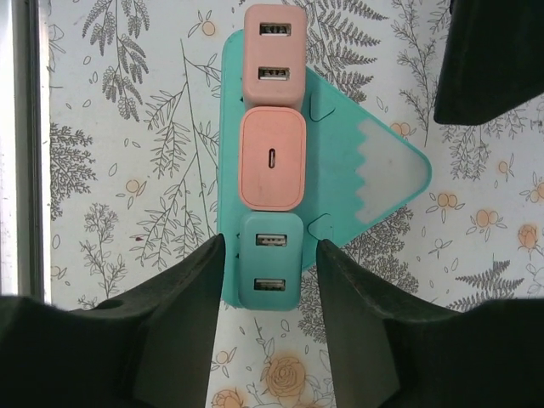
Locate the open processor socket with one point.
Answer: no open processor socket in this image
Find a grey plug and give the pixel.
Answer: can't see any grey plug
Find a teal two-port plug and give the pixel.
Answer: (270, 259)
